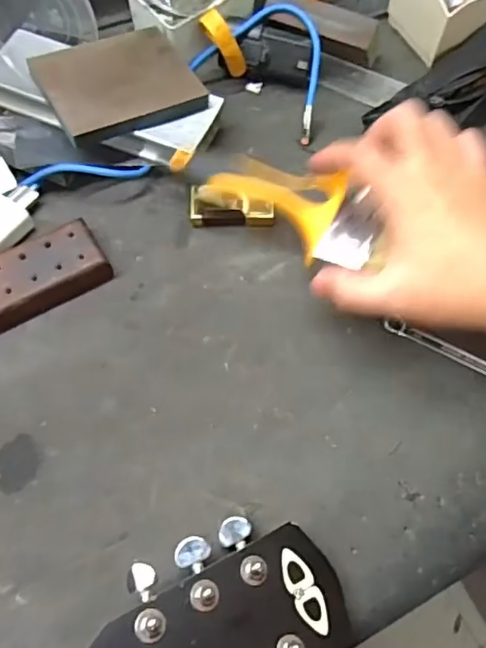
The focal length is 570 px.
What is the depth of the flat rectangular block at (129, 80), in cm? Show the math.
Edge pixels: (49, 105), (188, 65)
Real size ≈ 12.1 cm
Apparent size = sqrt((188 - 49)^2 + (105 - 65)^2) = 145 px
Distance = focal length * real size / apparent size = 570 * 12.1 / 145 = 47.6 cm
